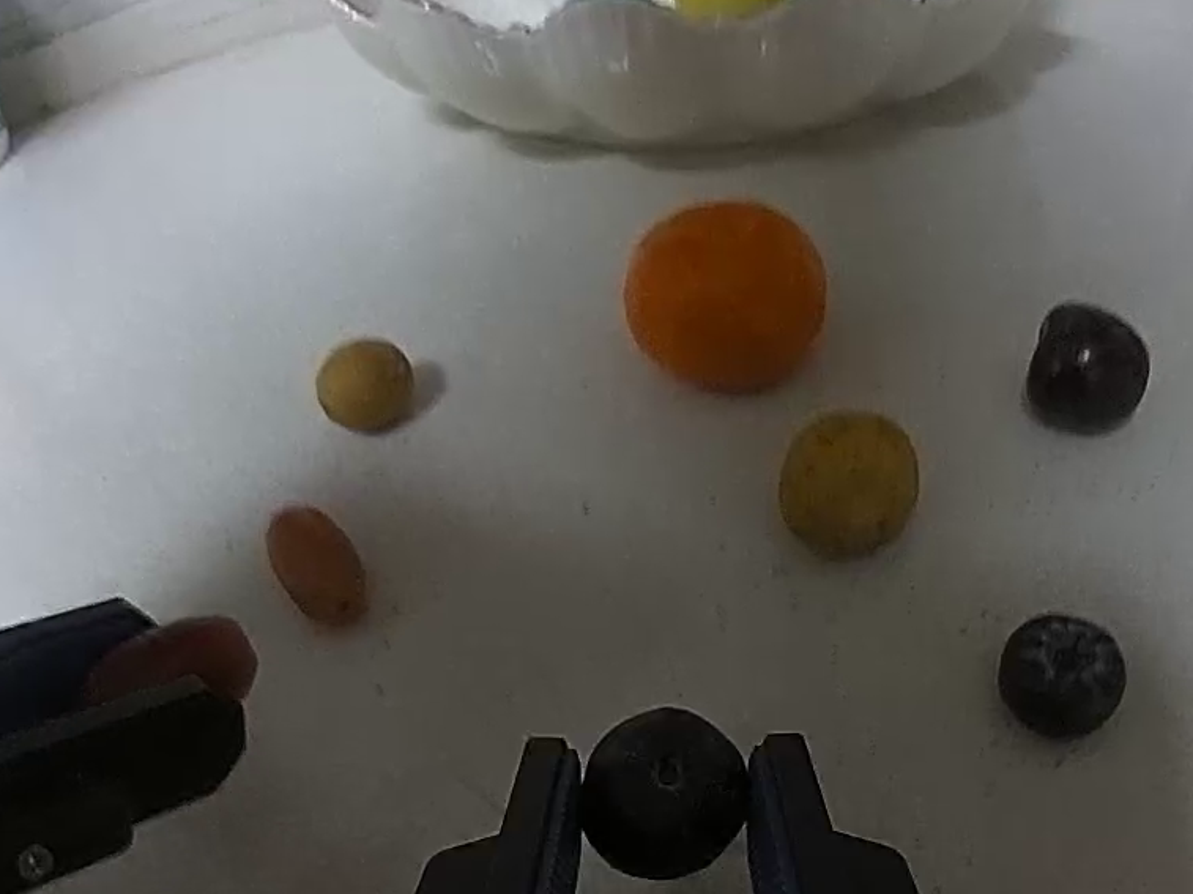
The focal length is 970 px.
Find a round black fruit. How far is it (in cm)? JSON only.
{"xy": [661, 795], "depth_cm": 11.5}
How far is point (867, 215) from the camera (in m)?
0.267
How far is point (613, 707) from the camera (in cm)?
16.9
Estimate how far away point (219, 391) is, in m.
0.247
